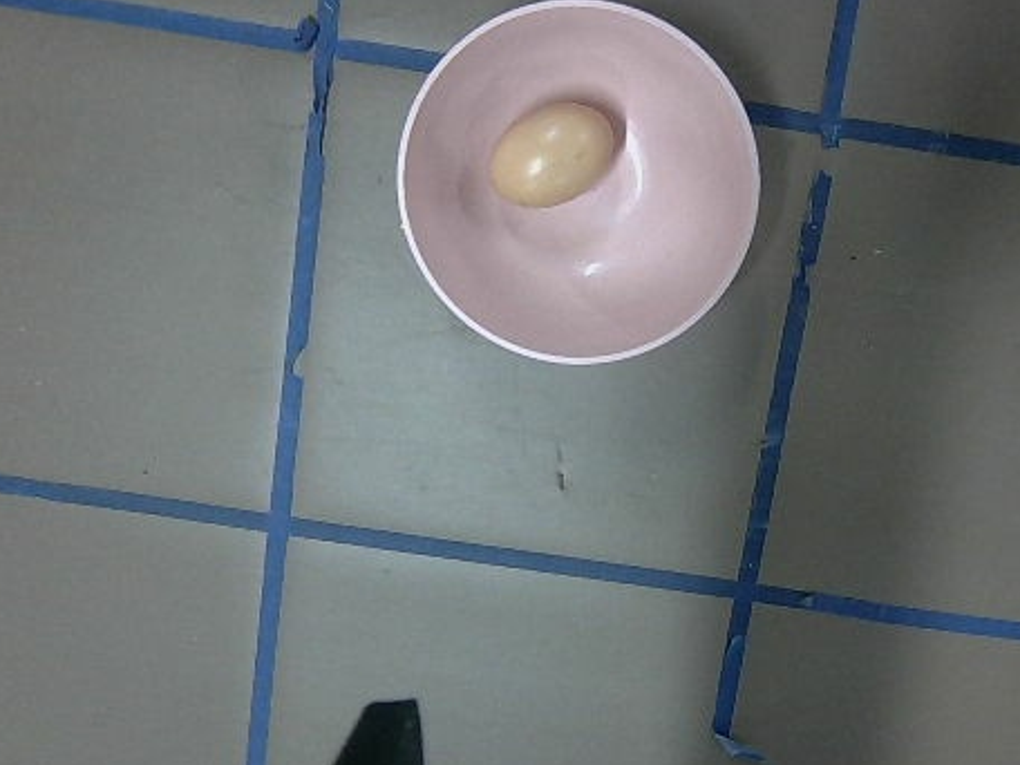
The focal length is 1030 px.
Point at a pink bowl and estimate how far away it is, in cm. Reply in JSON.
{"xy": [591, 280], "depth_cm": 49.2}
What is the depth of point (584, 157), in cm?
45.6
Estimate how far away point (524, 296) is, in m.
0.48
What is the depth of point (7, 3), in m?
0.48
